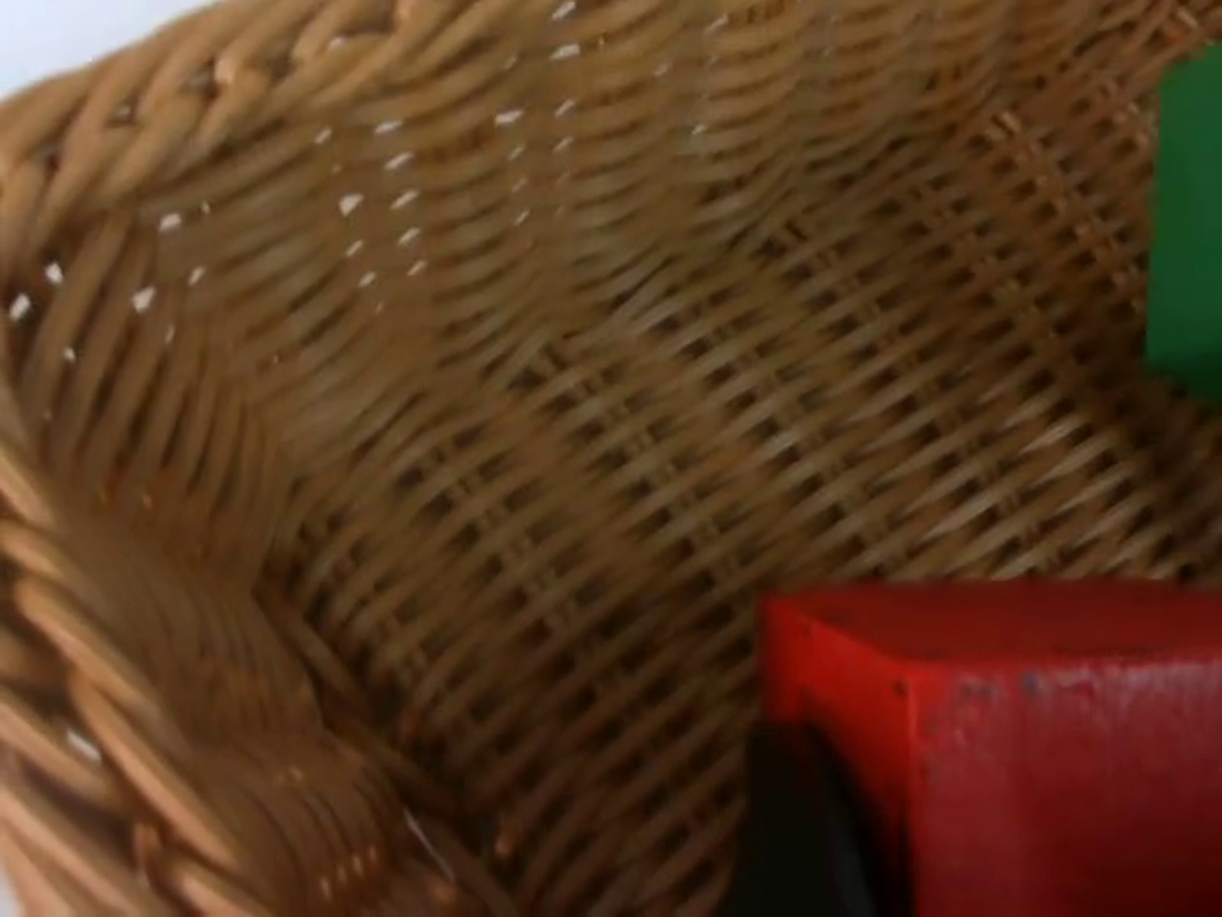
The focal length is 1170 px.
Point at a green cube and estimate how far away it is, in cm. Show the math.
Position in the image: (1188, 218)
Endpoints: (1183, 63), (1183, 383)
Size in pixels = 383 − 63 = 320 px
True size ≈ 4.4 cm
Distance from the camera = focal length × true size ÷ size in pixels = 1170 × 4.4 ÷ 320 = 16.1 cm
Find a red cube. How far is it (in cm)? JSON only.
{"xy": [1012, 734], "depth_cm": 9.8}
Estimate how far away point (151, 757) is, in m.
0.093
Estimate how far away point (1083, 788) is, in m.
0.098
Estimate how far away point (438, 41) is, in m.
0.124
